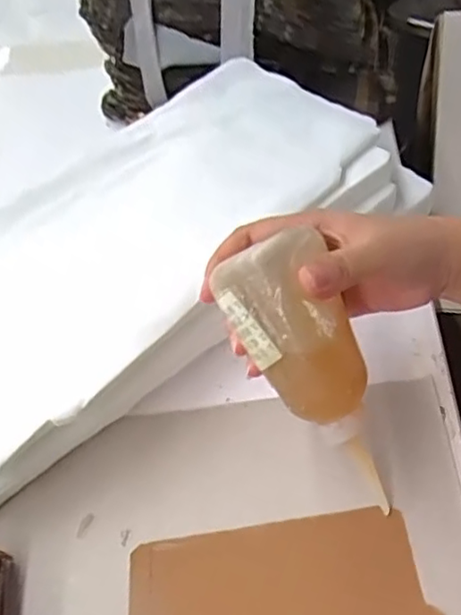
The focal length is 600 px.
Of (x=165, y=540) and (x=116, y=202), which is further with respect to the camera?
(x=116, y=202)

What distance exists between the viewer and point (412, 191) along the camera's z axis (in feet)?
1.74

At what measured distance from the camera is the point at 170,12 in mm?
637

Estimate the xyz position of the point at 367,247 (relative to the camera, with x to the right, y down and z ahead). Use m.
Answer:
(0.077, -0.030, 0.343)

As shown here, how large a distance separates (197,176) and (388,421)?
0.25m

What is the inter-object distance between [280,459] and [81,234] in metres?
0.23

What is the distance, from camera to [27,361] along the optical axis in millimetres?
470

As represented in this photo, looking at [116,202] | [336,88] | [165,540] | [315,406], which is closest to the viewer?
[315,406]

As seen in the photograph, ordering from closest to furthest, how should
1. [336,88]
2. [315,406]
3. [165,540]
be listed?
[315,406], [165,540], [336,88]

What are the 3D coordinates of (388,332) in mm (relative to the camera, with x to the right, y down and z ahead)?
(120, 21, 449)

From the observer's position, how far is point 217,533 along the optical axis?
0.36m

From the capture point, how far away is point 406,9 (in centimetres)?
143.3

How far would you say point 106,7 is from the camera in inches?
25.83

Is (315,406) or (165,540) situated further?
(165,540)

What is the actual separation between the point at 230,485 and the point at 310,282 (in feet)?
0.52

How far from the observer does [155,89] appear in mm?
674

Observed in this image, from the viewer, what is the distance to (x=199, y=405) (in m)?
0.44

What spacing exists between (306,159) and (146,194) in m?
0.13

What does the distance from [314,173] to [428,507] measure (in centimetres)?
28.8

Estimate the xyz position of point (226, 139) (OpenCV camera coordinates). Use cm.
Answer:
(0.3, -12.4, 55.0)

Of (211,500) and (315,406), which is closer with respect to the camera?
(315,406)

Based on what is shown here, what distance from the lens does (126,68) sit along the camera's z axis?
2.195ft

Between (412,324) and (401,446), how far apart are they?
0.10m
